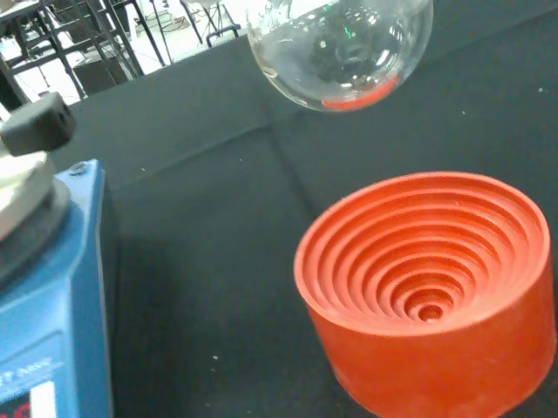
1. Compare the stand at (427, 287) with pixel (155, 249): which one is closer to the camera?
The stand at (427, 287)
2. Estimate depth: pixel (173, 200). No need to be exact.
16 inches
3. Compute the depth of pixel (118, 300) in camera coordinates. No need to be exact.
13 inches
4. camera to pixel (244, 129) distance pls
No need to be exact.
19 inches
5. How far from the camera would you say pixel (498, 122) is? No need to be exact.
14 inches
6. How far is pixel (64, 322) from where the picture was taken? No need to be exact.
9 inches
